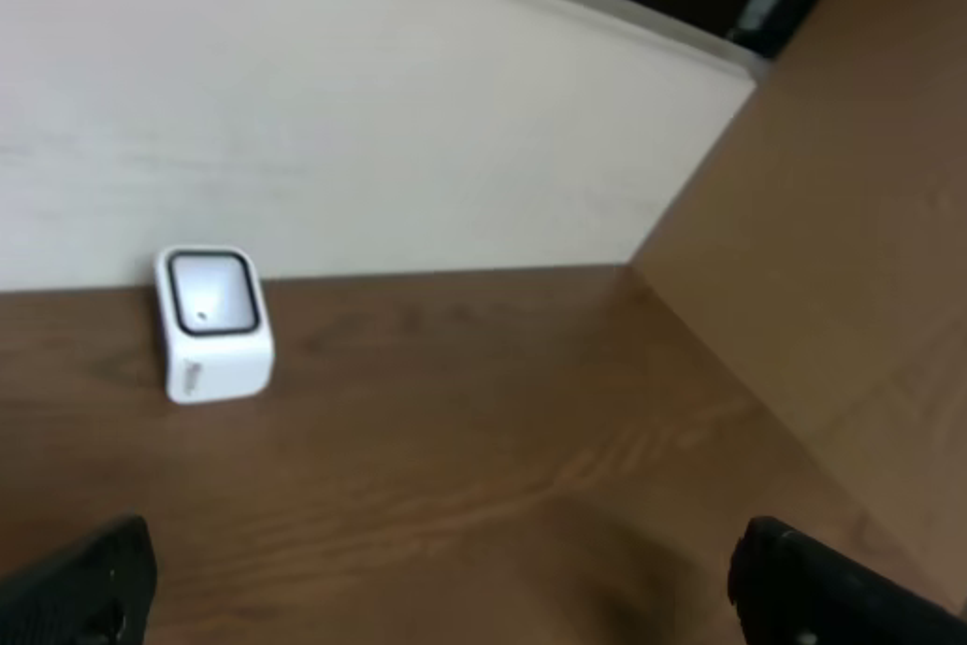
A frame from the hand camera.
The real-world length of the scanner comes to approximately 13.6 centimetres.
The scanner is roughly 8.6 centimetres across.
